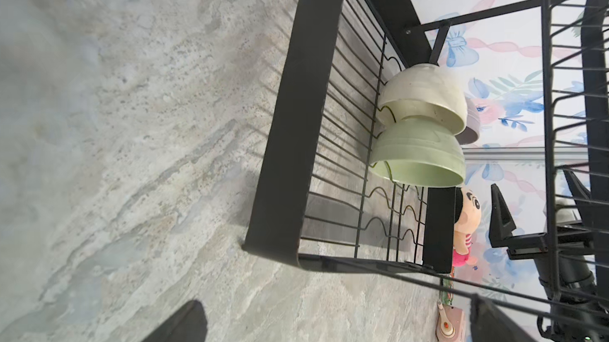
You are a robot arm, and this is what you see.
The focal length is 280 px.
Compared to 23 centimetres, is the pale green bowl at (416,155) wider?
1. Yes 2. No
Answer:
2.
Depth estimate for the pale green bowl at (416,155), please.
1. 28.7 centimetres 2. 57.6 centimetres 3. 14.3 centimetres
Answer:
1.
